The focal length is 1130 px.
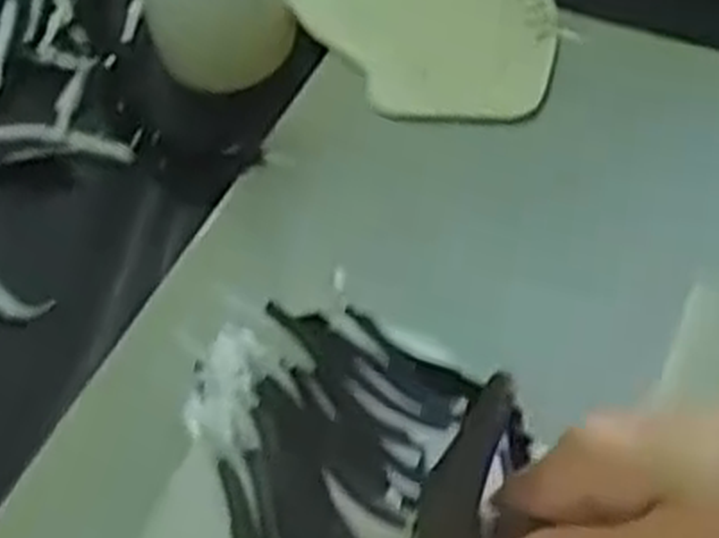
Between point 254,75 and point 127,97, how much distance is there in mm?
63

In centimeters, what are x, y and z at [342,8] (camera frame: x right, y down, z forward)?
(-0.8, -12.5, 53.5)

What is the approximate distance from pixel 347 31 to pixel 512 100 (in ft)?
0.308

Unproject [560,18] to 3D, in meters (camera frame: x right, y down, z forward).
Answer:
(0.093, -0.116, 0.510)

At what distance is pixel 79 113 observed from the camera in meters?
0.536

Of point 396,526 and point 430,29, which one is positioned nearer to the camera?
point 396,526

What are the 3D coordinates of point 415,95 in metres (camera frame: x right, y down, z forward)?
(0.025, -0.077, 0.499)

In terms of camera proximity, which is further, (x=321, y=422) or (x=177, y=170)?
(x=177, y=170)

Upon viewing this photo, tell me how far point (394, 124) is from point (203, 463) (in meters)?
0.194

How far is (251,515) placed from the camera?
0.347 metres

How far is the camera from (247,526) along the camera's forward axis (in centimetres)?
34.7

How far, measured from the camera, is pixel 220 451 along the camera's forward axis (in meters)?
0.352

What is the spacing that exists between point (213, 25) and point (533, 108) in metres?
0.153

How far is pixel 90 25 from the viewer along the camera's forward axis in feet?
1.894

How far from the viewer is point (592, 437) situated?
1.059 feet

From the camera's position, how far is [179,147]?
52.9 centimetres

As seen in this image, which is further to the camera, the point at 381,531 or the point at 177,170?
the point at 177,170

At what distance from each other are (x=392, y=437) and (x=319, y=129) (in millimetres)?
170

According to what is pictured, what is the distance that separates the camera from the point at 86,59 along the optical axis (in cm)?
55.2

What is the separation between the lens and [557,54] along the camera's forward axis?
0.504 m

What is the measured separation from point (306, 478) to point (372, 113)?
19.1 centimetres
